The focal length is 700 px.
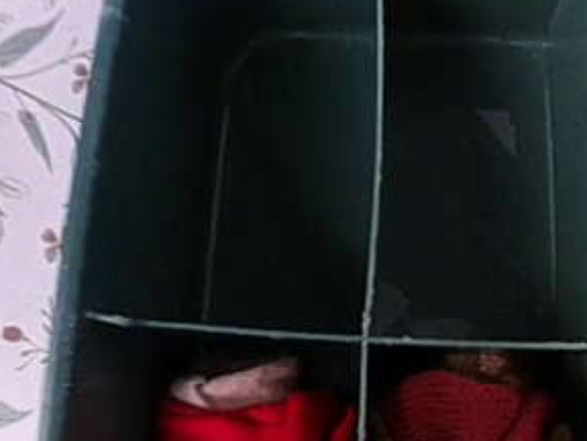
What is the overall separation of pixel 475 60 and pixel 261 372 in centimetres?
12.7

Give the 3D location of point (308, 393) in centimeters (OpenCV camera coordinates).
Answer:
(0.4, 4.3, 17.0)

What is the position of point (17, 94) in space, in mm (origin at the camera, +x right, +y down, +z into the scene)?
(-106, -48, 249)

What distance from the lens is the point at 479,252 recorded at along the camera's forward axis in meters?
0.21

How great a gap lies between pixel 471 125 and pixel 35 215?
0.15 metres

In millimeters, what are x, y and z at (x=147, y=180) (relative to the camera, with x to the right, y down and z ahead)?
(-37, -10, 173)

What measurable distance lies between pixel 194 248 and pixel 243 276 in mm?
19

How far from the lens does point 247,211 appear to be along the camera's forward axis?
22.3cm

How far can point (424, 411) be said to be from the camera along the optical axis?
14.9 centimetres

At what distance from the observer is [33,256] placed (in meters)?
0.23

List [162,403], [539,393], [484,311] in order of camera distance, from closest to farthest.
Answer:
[539,393]
[162,403]
[484,311]

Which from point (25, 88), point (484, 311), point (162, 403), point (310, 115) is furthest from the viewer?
point (25, 88)

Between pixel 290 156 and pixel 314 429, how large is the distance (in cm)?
9.5

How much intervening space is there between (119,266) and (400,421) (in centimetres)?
7.4

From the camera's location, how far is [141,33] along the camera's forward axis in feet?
0.55

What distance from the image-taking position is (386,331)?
20.9 cm

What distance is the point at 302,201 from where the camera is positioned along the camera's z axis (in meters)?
0.22

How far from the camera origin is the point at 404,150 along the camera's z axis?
22.1 cm

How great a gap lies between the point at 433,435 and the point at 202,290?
94 millimetres

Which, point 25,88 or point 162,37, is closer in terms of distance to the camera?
point 162,37

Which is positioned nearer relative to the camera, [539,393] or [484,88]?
[539,393]

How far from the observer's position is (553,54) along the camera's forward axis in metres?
0.21

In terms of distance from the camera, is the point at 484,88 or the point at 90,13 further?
the point at 90,13
